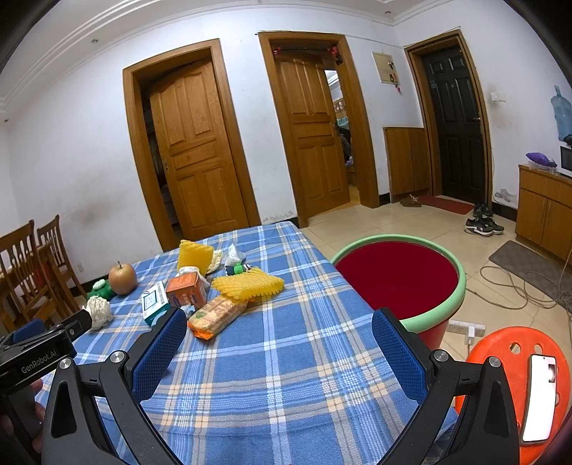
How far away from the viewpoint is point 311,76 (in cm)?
199.5

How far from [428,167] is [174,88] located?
311.9cm

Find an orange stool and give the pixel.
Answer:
(518, 386)

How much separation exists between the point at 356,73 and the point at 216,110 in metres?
1.521

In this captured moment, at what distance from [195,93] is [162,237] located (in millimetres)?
1478

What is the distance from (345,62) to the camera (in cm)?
167.0

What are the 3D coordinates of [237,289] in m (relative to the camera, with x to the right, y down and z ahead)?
(-0.055, 0.056, 0.271)

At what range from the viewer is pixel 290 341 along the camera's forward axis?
218mm

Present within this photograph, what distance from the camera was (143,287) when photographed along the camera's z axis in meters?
0.402

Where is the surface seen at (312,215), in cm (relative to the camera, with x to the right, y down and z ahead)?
(34.8, -32.7, 244.7)

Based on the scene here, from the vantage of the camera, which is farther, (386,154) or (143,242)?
(386,154)

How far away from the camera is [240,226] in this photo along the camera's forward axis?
2.244 metres

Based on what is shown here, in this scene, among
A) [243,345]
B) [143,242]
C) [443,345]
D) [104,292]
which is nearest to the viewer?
[243,345]

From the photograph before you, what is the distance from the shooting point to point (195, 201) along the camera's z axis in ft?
7.136

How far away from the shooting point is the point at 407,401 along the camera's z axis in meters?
0.119

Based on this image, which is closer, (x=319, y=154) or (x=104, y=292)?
(x=104, y=292)

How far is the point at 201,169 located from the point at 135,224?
84.9 centimetres

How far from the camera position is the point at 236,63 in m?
1.470
